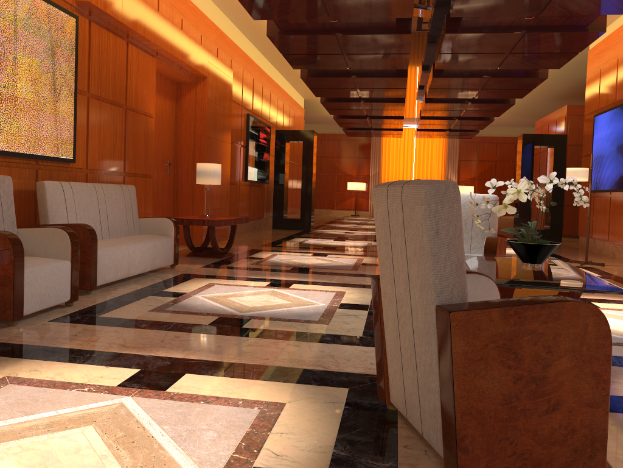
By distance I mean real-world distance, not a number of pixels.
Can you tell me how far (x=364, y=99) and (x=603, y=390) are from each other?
12.5m

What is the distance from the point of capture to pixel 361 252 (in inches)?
341

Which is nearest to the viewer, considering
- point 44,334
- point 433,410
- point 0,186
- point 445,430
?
point 445,430

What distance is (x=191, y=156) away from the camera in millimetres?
8771

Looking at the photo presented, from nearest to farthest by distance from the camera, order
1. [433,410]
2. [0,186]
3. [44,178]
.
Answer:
1. [433,410]
2. [0,186]
3. [44,178]

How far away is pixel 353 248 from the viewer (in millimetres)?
9232

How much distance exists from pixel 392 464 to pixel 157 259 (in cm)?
427

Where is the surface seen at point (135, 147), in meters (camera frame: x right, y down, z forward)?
(-2.19, -0.81, 6.74)

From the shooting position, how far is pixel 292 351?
3.09 meters

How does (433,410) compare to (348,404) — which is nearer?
(433,410)

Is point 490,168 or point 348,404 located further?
point 490,168

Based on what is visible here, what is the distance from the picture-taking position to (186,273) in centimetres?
582

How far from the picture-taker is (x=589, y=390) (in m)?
1.70

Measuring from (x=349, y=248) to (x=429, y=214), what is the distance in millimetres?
7668

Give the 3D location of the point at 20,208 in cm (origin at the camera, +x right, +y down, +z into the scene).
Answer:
(-254, -3, 471)

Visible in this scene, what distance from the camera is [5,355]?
2833 millimetres

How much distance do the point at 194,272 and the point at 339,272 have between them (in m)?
1.65

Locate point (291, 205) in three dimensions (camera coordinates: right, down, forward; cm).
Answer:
(-63, -23, 1678)

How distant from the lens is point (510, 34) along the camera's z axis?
7.69m

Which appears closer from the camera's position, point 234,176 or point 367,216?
point 234,176

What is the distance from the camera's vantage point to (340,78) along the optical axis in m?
11.0

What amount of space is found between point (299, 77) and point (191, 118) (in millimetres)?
6950

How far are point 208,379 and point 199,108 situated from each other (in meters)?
6.78
